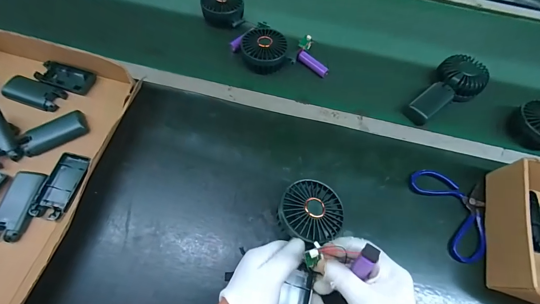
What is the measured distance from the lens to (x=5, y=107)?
0.449m

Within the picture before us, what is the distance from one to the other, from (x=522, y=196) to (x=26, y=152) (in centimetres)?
68.9

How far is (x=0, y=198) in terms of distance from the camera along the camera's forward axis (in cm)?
37.4

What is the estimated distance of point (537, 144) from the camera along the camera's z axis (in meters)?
0.459

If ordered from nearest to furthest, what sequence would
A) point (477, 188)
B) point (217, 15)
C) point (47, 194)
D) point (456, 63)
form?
point (47, 194), point (477, 188), point (456, 63), point (217, 15)

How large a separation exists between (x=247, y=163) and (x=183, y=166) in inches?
3.90

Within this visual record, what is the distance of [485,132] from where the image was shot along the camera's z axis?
572mm

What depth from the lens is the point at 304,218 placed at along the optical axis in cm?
34.4

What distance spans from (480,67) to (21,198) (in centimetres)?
77.3

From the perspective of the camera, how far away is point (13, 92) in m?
0.440

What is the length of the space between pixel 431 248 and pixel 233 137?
13.16 inches

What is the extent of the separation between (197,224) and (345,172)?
0.780 ft

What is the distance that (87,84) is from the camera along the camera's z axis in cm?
46.7

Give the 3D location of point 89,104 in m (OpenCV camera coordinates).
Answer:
(-0.299, -0.078, 0.453)

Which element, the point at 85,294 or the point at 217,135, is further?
the point at 217,135

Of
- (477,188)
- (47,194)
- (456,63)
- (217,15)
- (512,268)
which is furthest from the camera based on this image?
(217,15)

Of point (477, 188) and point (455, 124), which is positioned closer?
point (477, 188)

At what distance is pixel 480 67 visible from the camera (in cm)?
50.9

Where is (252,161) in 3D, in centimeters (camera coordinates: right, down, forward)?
(-2.7, 1.4, 42.7)

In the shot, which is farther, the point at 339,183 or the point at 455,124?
the point at 455,124

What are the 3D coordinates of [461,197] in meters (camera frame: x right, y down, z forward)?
(0.288, 0.069, 0.413)

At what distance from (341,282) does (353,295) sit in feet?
0.052

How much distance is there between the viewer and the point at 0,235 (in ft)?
1.161
